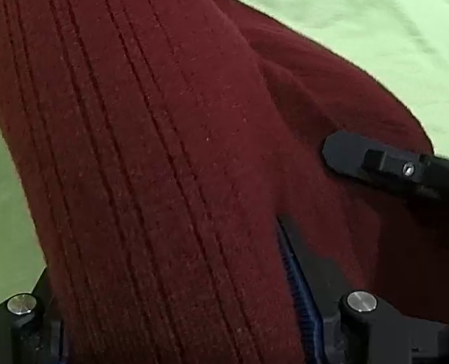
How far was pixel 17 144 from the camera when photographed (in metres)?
0.081

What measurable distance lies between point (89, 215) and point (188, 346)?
0.103 ft

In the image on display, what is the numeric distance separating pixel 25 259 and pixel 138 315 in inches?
4.44

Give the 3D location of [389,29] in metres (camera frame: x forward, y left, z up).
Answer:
(0.442, -0.205, 0.179)

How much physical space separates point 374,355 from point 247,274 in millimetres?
30

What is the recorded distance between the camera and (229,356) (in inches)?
2.84

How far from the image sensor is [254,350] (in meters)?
0.074

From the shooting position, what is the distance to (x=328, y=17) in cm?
40.1

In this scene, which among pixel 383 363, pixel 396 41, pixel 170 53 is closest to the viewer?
pixel 383 363

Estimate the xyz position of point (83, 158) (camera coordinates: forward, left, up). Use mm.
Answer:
(76, 28, 4)

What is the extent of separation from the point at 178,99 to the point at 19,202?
12.2cm

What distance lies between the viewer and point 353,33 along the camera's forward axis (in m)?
0.412

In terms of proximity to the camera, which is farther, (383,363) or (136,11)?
(136,11)

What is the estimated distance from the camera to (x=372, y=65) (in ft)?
1.318

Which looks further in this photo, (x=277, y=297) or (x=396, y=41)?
(x=396, y=41)

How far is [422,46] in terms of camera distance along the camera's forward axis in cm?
46.8

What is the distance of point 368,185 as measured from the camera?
0.162 m

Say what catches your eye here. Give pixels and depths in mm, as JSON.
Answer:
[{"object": "maroon sweater", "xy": [134, 141], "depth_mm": 78}]
